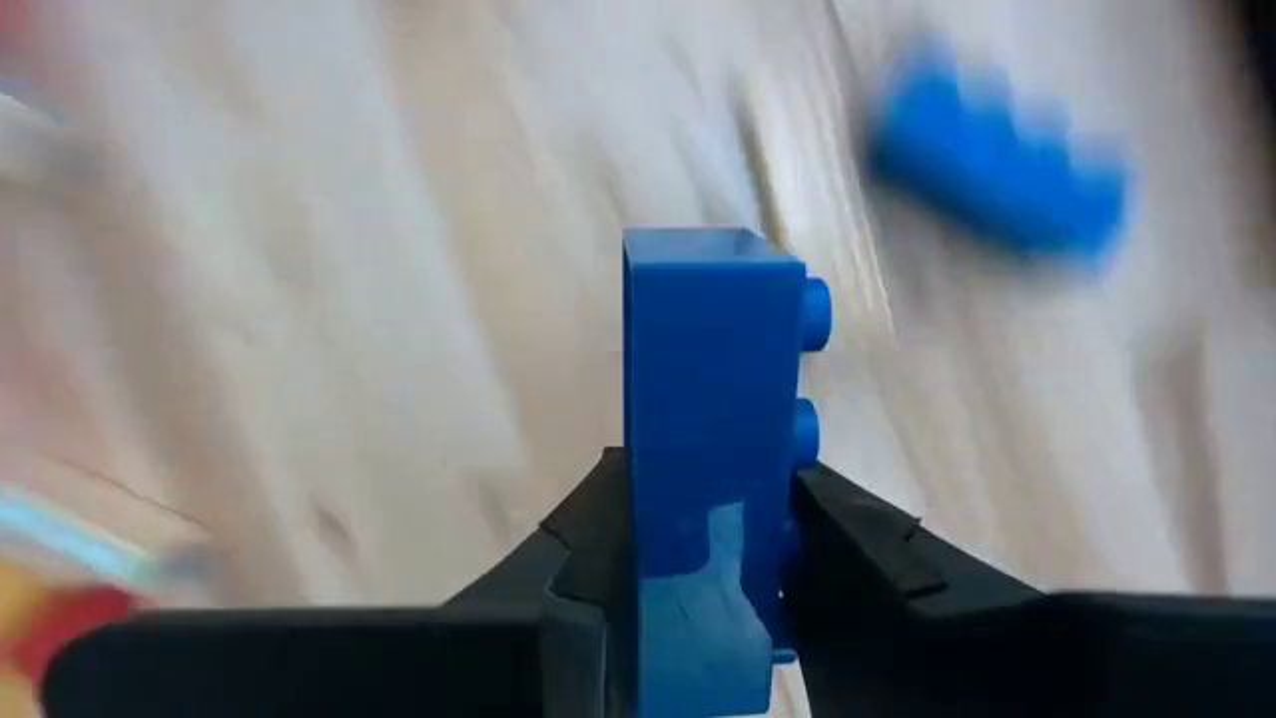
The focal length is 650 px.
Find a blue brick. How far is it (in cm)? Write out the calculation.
Pixel: (993, 170)
Endpoints: (889, 96), (1115, 231)
Size in the image = sqrt((1115 - 889)^2 + (231 - 96)^2) = 263 px
True size: about 6.3 cm
Distance = focal length * true size / size in the image = 650 * 6.3 / 263 = 15.6 cm
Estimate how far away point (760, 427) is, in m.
0.080
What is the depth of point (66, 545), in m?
0.198
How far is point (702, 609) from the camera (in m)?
0.087
